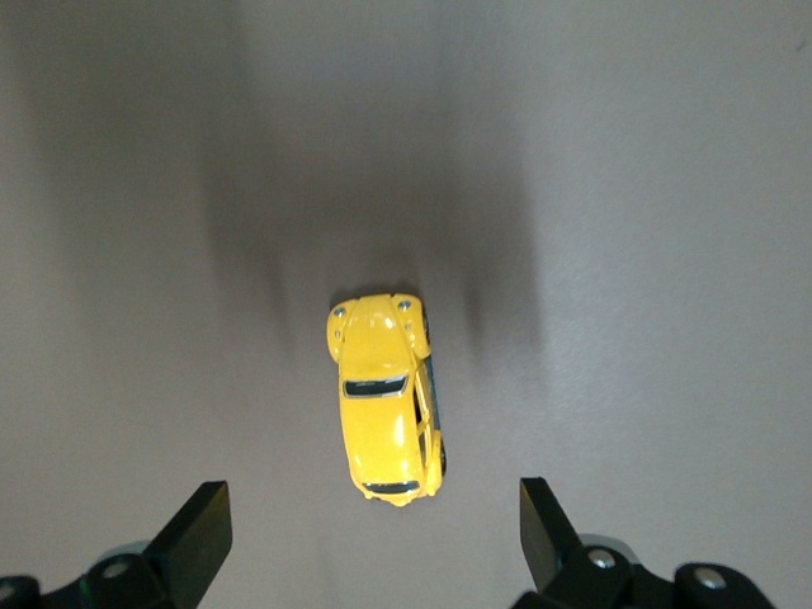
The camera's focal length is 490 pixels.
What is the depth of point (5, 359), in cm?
27.6
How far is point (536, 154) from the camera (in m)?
0.218
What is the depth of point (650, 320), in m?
0.224
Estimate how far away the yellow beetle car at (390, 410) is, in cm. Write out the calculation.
Actual size ≈ 9.4 cm
Opposite edges: (371, 296), (406, 504)
Apparent size = √((406 − 371)² + (504 − 296)²) = 211 px
Distance from the camera = focal length × actual size ÷ apparent size = 490 × 9.4 ÷ 211 = 21.8 cm
